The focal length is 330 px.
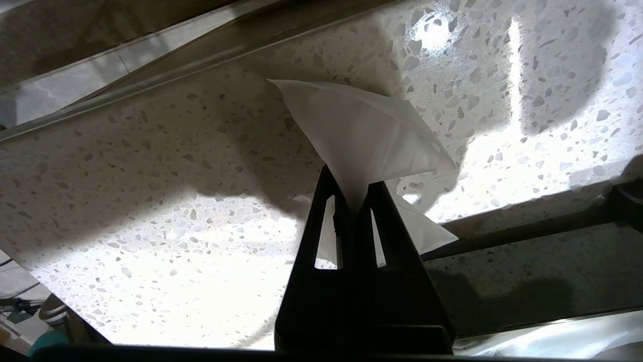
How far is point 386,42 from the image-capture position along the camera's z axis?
11.0 centimetres

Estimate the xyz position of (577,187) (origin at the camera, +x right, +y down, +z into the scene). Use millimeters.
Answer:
(117, 1, 147)

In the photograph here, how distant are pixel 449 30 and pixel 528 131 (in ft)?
0.182

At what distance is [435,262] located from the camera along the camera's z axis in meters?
0.160

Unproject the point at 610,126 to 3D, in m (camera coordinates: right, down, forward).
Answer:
(0.118, -0.025, 0.131)

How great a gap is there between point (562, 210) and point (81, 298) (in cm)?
24.9

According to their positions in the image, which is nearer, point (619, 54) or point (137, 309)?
point (619, 54)

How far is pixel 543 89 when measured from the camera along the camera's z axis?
12.2cm

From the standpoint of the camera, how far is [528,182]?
144 mm

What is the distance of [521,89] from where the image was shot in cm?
12.1

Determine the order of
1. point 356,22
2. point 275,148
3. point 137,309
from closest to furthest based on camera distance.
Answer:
point 356,22 < point 275,148 < point 137,309

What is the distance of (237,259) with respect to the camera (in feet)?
0.532

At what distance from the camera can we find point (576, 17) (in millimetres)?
109

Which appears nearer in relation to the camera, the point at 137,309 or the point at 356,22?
the point at 356,22

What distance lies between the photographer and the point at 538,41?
0.112m

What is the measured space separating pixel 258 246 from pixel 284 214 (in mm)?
23

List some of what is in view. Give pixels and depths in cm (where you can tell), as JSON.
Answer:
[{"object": "packet", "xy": [361, 128]}, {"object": "counter", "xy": [150, 200], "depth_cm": 14.1}]

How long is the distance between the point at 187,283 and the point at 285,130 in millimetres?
102
